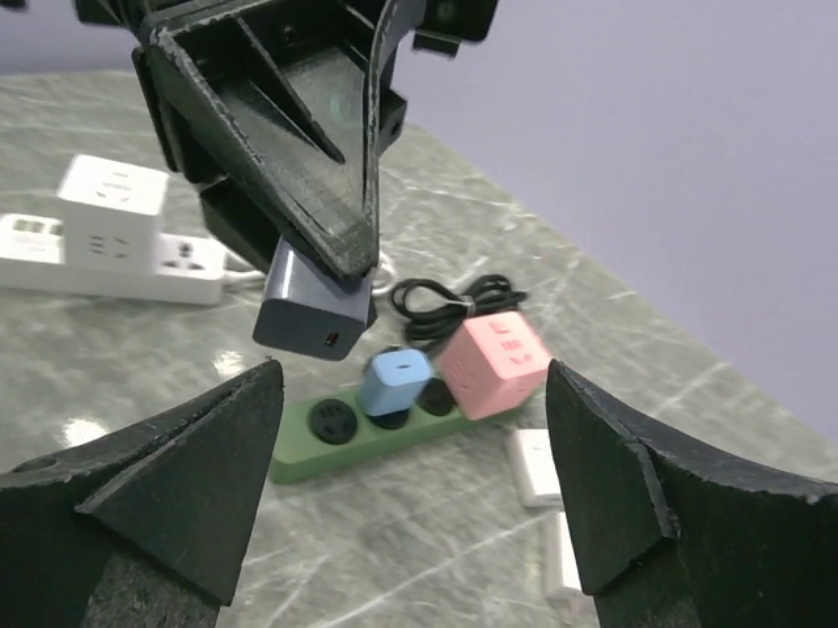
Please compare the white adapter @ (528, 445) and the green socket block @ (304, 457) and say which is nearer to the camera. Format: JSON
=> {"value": "green socket block"}
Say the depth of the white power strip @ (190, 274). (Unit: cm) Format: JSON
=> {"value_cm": 41.1}
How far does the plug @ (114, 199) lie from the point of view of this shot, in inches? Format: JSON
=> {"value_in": 13.7}
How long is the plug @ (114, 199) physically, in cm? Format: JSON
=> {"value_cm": 8.0}
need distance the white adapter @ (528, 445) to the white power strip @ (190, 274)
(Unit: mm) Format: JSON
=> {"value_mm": 309}
